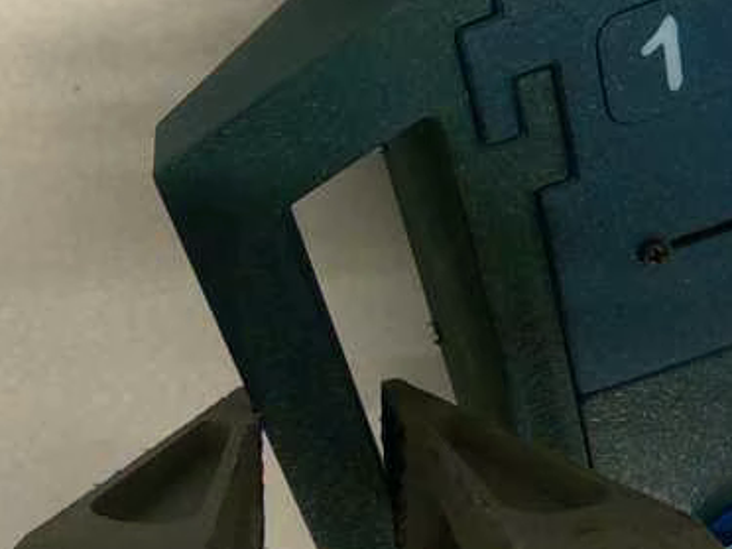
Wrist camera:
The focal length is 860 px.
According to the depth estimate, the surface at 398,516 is 5.3 in from the camera.
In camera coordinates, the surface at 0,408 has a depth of 8.8 in.
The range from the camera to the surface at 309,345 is 5.0 in.
